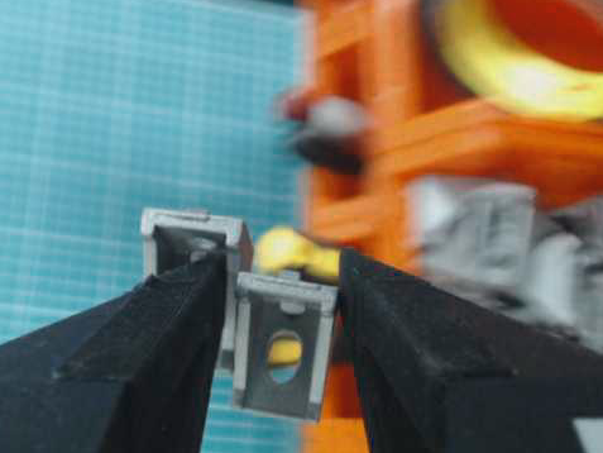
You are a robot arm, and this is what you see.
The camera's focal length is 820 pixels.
* **the point at column 127, row 130 distance from viewpoint:** 21.8 inches.
* **camera-to-point at column 601, row 205 distance:** 12.2 inches.
* **camera range to the point at column 94, row 258:** 20.7 inches.
* **the point at column 60, row 165 depth from viewpoint:** 21.0 inches.
* **dist the point at column 601, row 205 to the point at column 530, row 182:** 1.1 inches.
* **distance from camera to the point at column 492, row 32:** 12.5 inches.
* **range to the point at column 439, row 4:** 12.2 inches.
